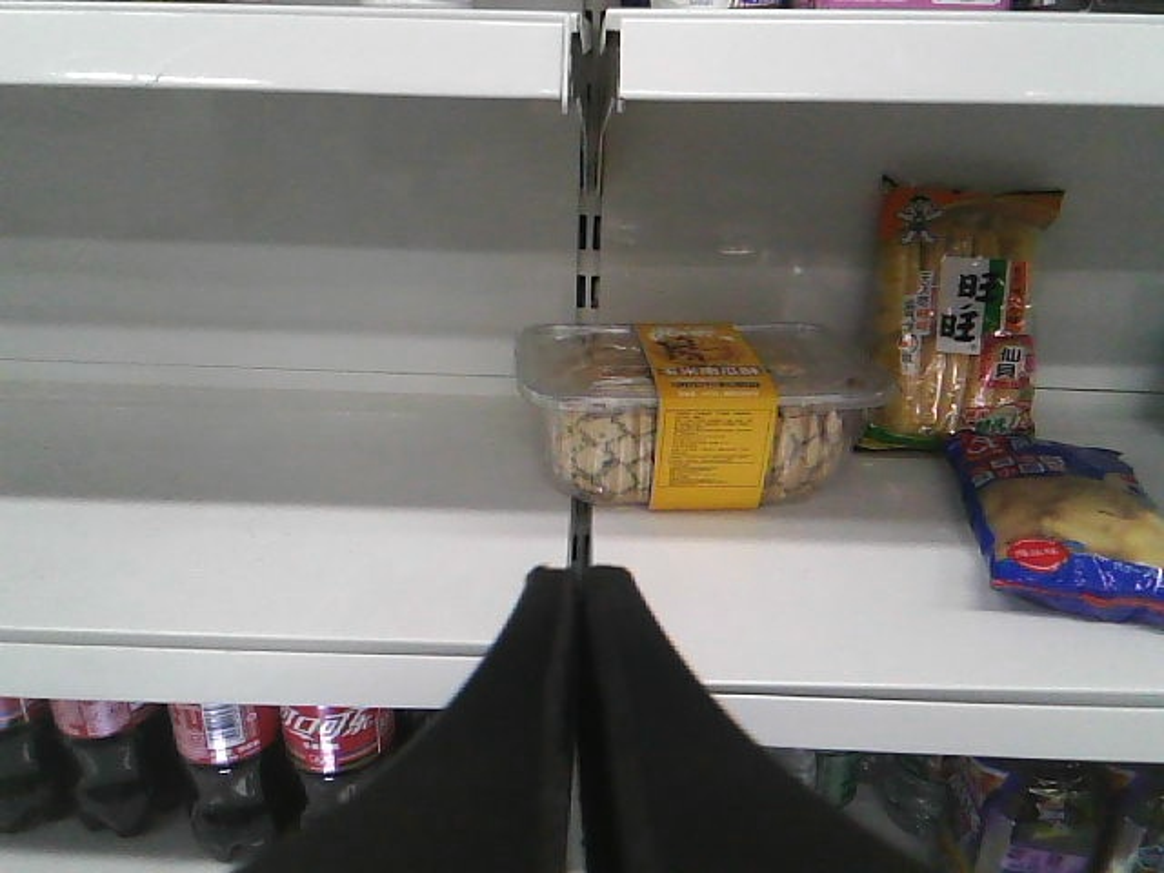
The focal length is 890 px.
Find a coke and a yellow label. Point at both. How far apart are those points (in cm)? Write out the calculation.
Coke: pixel (248, 795), depth: about 64.1 cm
Yellow label: pixel (717, 390), depth: about 54.8 cm
Gap in the image plane: about 43.0 cm
Depth gap = 64.1 - 54.8 = 9.3 cm
Straight-line distance = sqrt(gap in the image plane^2 + depth gap^2) = sqrt(43.0^2 + 9.3^2) = 44.0 cm
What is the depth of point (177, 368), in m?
0.776
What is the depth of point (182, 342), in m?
0.769
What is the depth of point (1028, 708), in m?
0.431
